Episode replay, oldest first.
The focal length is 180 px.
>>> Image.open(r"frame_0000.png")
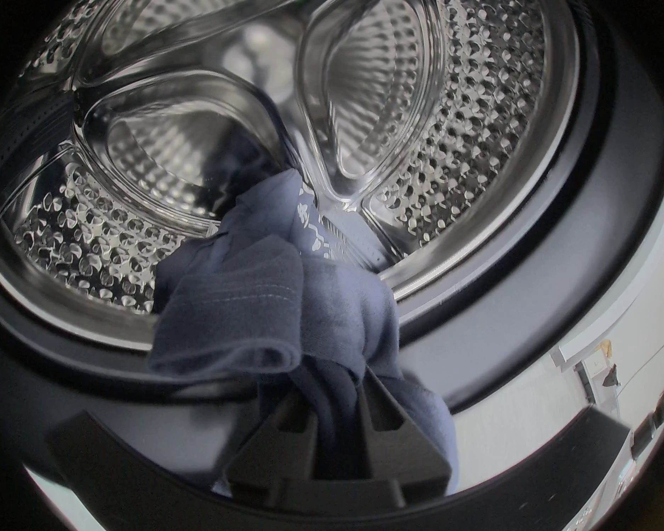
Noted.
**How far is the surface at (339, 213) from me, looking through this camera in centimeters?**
30.0 centimeters

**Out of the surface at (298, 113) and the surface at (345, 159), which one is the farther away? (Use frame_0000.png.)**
the surface at (345, 159)

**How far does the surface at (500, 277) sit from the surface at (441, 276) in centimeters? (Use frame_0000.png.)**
3.8 centimeters

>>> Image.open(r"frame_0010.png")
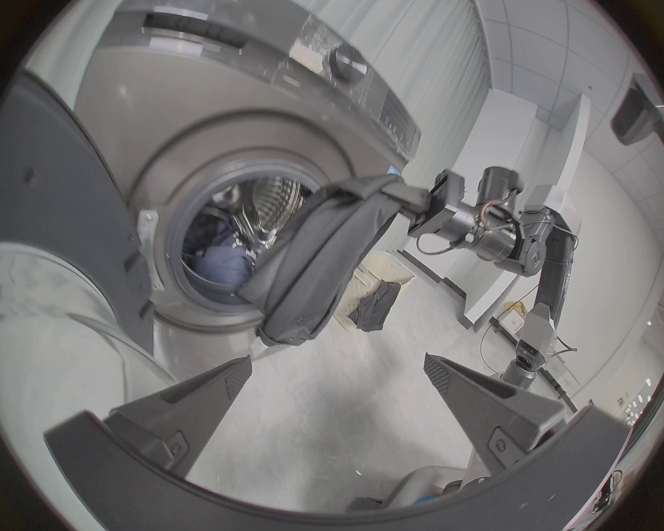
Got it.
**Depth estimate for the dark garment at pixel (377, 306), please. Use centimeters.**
73.7 centimeters

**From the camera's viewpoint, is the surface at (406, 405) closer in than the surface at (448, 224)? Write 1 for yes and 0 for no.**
0

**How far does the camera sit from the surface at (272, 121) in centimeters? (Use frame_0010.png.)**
19.3 centimeters

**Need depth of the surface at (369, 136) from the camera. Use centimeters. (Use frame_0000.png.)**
23.9 centimeters

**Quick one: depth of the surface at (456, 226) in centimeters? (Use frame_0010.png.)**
19.2 centimeters

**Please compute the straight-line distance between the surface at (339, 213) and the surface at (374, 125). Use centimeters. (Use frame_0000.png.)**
15.3 centimeters

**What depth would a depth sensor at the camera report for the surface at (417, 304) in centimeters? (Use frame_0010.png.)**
152.4 centimeters

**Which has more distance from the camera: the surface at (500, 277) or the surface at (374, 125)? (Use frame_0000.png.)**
the surface at (374, 125)

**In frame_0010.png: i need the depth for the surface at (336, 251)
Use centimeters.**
20.4 centimeters

